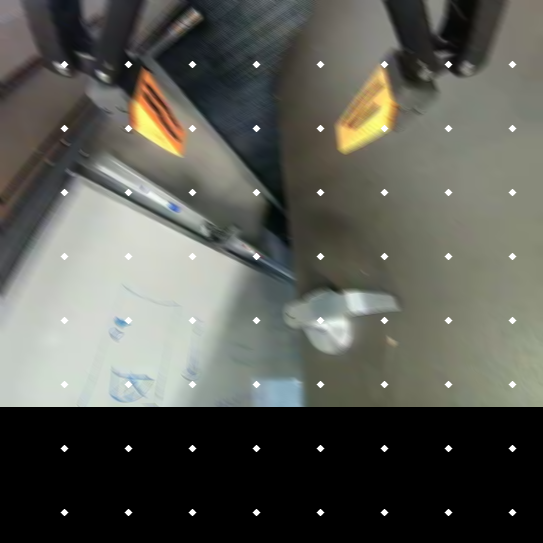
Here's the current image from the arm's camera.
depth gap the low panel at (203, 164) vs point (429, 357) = 87.2 cm
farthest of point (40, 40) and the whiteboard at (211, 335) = The whiteboard at (211, 335)
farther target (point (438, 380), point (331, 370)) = Point (331, 370)
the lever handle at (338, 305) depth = 23.6 cm
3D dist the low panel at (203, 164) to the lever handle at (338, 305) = 97.7 cm
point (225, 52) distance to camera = 89.5 cm
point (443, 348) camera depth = 19.4 cm
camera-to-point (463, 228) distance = 21.1 cm
